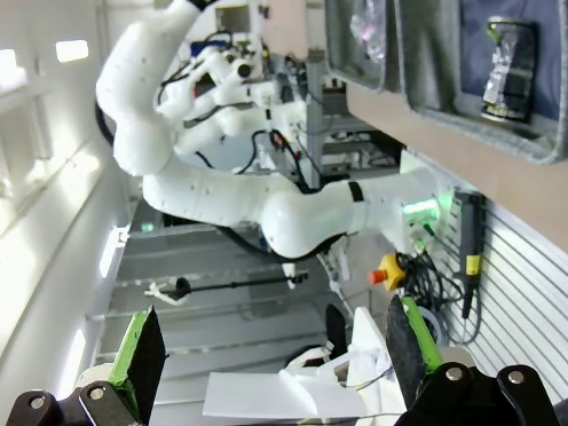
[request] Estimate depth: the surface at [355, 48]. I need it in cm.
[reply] About 85.1 cm.
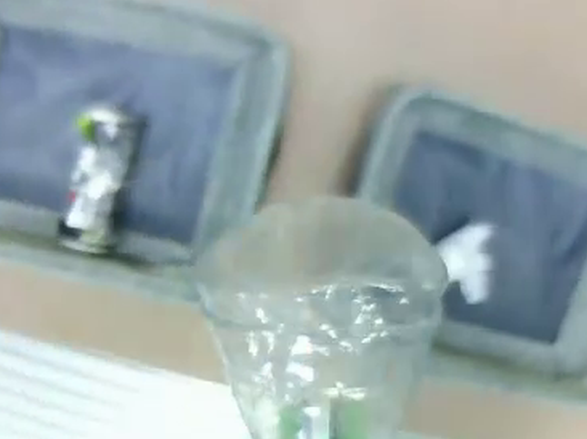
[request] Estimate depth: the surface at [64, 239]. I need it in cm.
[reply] About 44.8 cm.
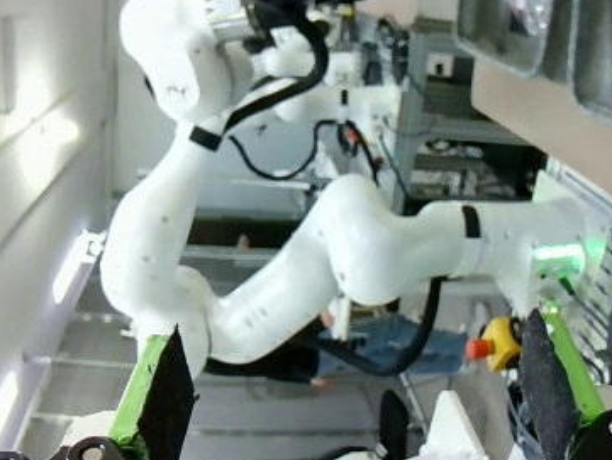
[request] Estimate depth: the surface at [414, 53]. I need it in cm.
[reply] About 189.3 cm.
